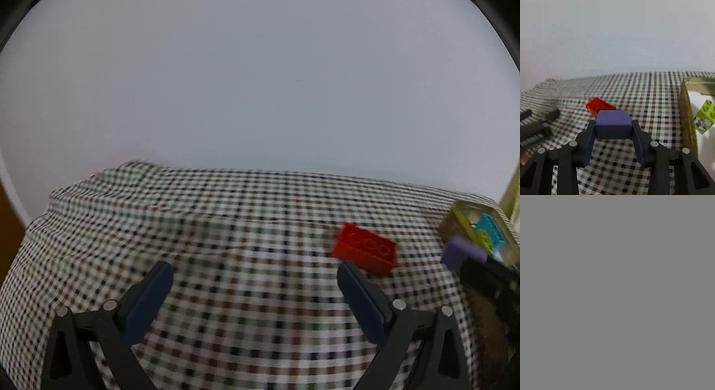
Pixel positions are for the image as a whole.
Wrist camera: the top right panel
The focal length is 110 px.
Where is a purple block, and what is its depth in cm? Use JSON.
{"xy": [612, 123], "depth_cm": 11.6}
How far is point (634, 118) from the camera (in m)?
0.259
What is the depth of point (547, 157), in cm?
6.1
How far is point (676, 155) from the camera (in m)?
0.064
